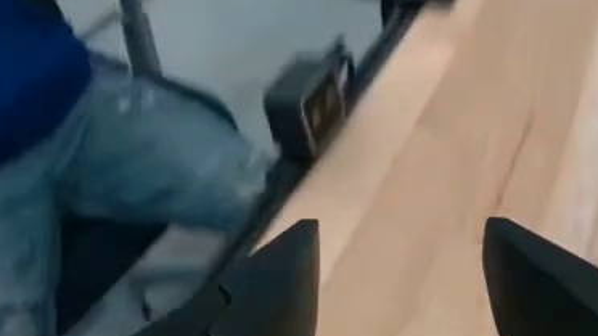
Quick one: how much further out is the spot at pixel (381, 98) than the spot at pixel (499, 214)?
a: 0.125 metres
b: 0.079 metres
b
the spot at pixel (511, 20) vs the spot at pixel (278, 227), which is further away
a: the spot at pixel (511, 20)
b: the spot at pixel (278, 227)
a
Does the spot at pixel (275, 322) fall at a range of less than 0.11 metres from the camera?
a: No
b: Yes
b
